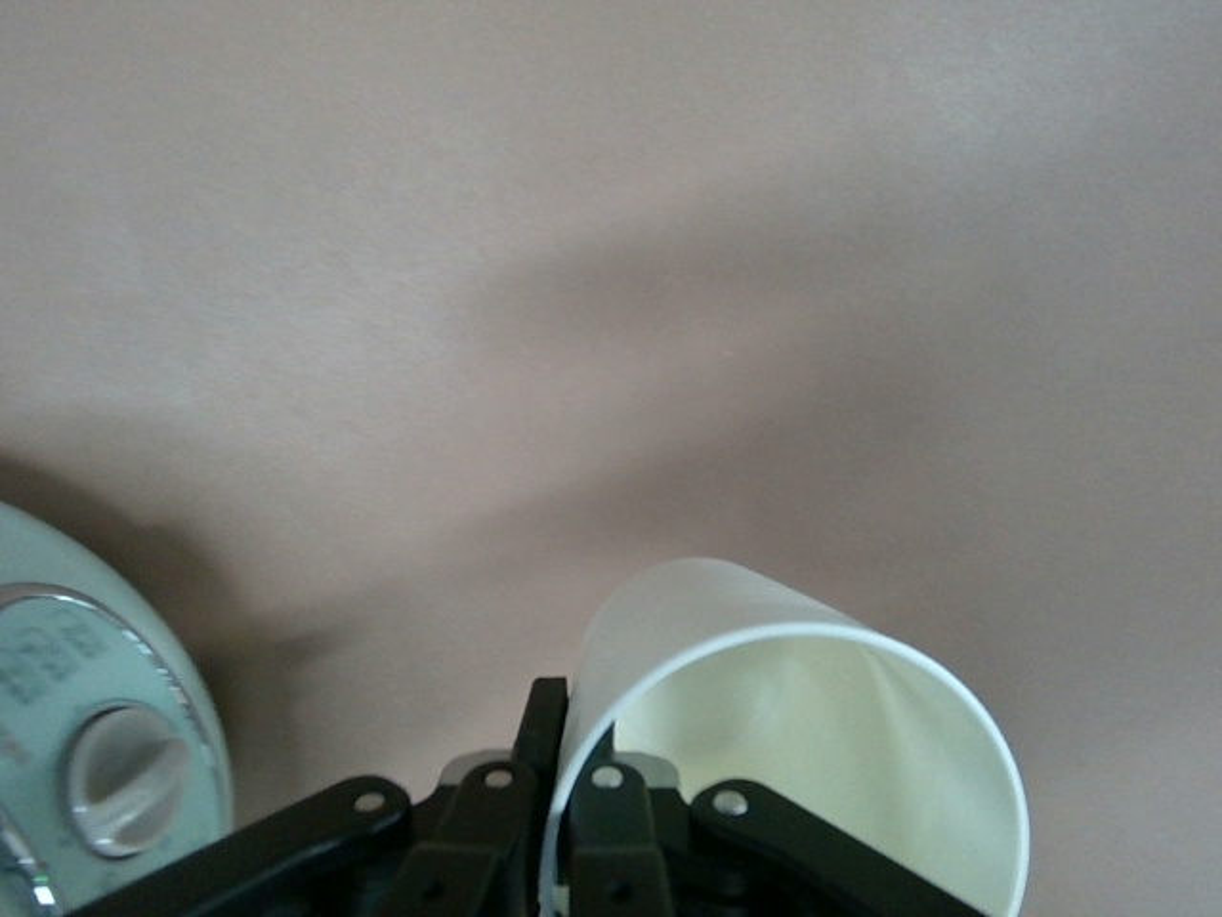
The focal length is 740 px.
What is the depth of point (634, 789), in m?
0.115
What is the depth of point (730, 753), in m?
0.204
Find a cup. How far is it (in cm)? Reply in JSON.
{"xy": [722, 673], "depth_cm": 20.4}
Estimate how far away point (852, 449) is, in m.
0.295
